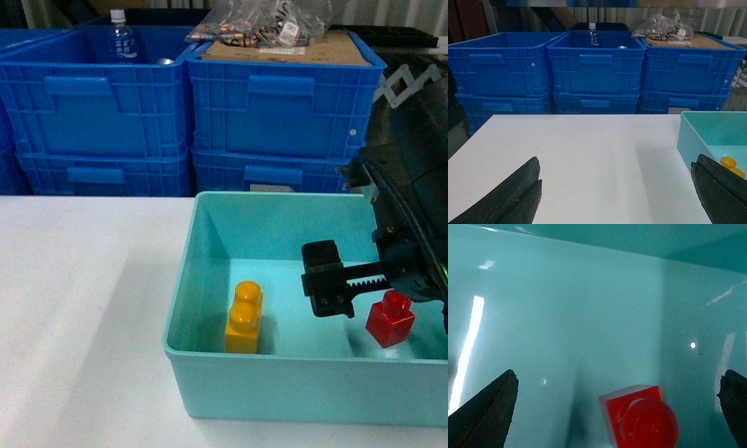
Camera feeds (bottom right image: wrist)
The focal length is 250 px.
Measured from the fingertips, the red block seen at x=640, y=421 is 29 mm away.
